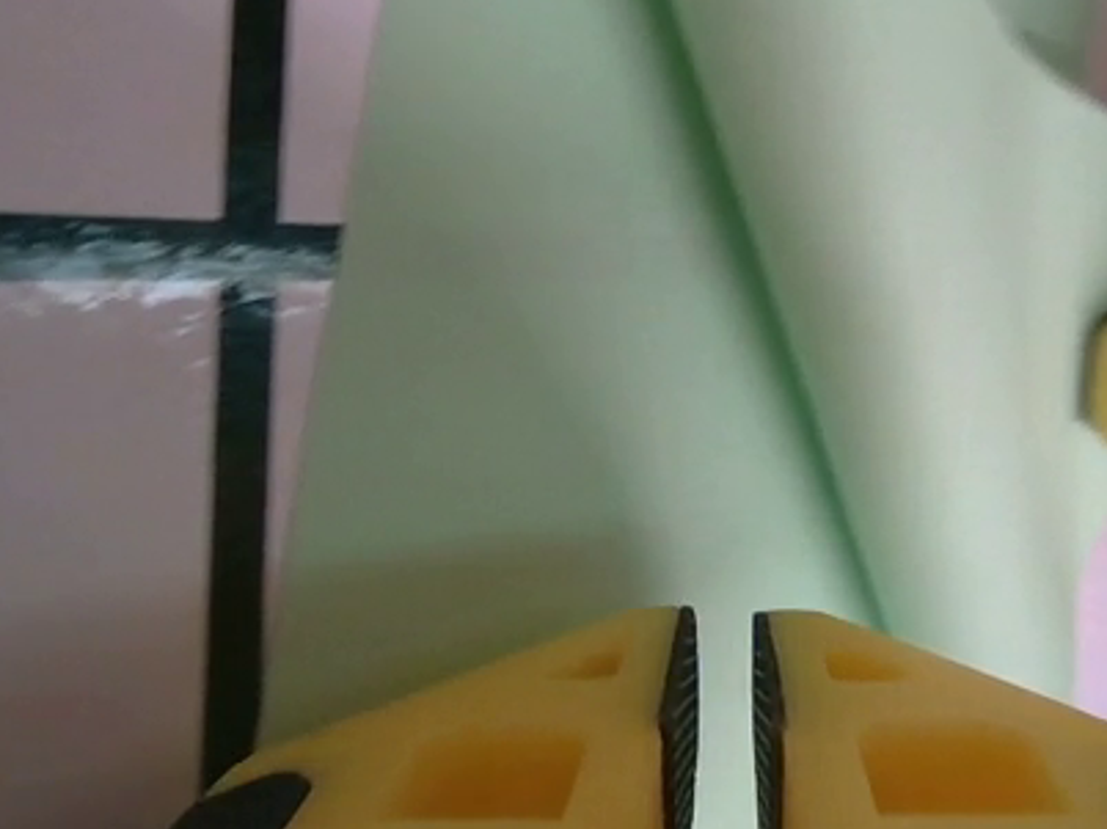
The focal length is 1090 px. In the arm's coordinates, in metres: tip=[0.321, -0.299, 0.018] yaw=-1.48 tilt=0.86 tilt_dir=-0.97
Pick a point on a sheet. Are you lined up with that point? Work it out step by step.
Sheet: pixel (744, 9)
Where the gripper would land, going straight down: (651, 626)
Gap right in the image ≈ 0.003 m
Gap up in the image ≈ 0.055 m
Image right, in the arm's axes = (cos(yaw), sin(yaw)) = (cos(-1.48), sin(-1.48)) = (0.091, -0.996)
Image up, in the arm's axes = (-sin(yaw), cos(yaw)) = (0.996, 0.091)
Move = gap right · image right + gap up · image up = 0.003 · (0.091, -0.996) + 0.055 · (0.996, 0.091) = (0.055, 0.002) m
New position = tip + move = (0.321, -0.299) + (0.055, 0.002) = (0.376, -0.297) m
Length of the move = √(0.055² + 0.002²) = 0.055 m
Lined up (within 0.02 m)? 0.055 ≥ 0.02, so no
